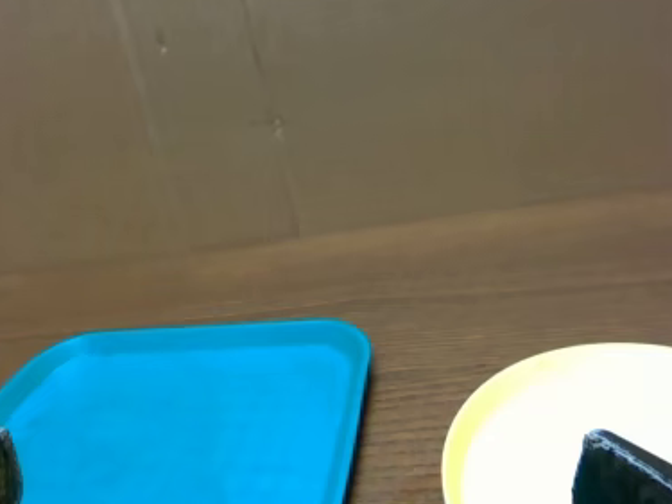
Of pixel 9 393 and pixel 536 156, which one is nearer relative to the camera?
pixel 9 393

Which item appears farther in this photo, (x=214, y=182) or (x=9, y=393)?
(x=214, y=182)

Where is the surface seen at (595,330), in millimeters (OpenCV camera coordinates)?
(174, 53, 404)

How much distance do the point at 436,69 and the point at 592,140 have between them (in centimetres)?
16.9

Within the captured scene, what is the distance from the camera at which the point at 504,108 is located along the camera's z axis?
0.587m

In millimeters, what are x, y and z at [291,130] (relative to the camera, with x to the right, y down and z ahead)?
(-49, -132, 625)

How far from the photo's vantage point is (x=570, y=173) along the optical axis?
1.994 ft

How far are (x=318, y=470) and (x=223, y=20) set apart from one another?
448mm

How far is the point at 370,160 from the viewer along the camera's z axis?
630 mm

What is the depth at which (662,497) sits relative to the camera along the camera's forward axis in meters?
0.077

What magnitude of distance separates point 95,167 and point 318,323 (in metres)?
0.384

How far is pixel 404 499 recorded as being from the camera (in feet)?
1.012

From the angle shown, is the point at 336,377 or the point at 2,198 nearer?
the point at 336,377

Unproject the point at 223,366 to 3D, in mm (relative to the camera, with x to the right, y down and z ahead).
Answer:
(-88, 89, 446)

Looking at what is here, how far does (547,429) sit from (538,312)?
0.131m

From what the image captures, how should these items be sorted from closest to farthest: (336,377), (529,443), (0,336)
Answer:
1. (529,443)
2. (336,377)
3. (0,336)

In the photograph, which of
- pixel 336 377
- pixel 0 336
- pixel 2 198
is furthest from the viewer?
pixel 2 198

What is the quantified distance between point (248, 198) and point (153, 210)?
4.80 inches

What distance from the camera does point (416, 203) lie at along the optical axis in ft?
2.118

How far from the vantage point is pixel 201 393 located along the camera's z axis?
42.1 cm

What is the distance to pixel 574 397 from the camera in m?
0.331

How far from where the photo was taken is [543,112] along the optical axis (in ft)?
1.914

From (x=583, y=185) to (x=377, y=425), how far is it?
0.380m
